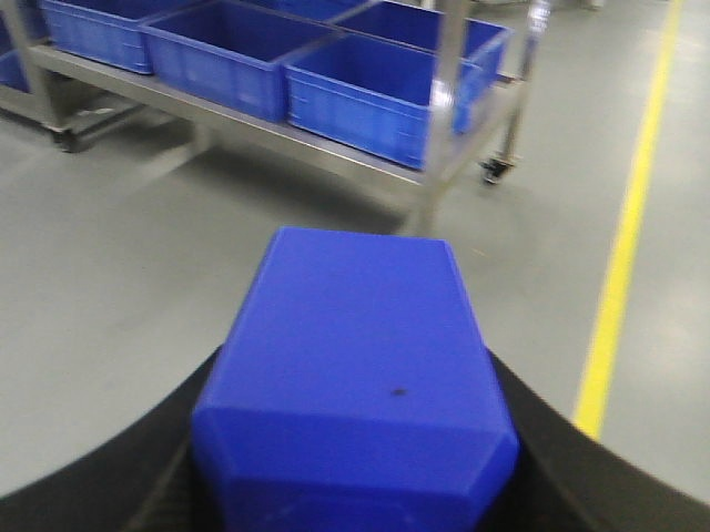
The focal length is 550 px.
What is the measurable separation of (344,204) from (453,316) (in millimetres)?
1782

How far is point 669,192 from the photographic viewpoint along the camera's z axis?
2048mm

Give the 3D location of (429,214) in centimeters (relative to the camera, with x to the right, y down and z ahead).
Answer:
(18.5, -8.1, 132.5)

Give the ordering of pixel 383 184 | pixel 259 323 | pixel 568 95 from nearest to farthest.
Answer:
1. pixel 259 323
2. pixel 383 184
3. pixel 568 95

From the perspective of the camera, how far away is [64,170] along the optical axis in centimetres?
193.5

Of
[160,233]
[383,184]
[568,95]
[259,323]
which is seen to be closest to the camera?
[259,323]

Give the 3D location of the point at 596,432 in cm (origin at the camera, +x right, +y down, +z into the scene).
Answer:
(55.2, 42.1, 125.7)

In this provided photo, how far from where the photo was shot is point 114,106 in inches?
90.38

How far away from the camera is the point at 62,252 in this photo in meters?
1.620

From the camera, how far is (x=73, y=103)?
6.644ft

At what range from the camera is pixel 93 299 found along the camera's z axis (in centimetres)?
148.9

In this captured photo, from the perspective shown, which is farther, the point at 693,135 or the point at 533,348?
the point at 693,135

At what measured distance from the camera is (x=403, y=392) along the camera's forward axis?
0.088 metres

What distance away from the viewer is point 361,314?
0.109 metres

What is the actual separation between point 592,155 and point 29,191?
2077 millimetres

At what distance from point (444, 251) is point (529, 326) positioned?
144.2 cm

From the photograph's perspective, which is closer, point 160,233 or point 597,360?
point 597,360

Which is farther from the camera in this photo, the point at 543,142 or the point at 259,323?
the point at 543,142

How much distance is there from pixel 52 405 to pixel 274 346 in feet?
4.454

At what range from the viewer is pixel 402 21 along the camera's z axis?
176.6 centimetres

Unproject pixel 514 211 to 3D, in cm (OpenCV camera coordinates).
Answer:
(55.4, -12.8, 189.8)

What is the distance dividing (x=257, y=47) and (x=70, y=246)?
33.48 inches

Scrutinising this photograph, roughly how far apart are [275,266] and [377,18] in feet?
6.022
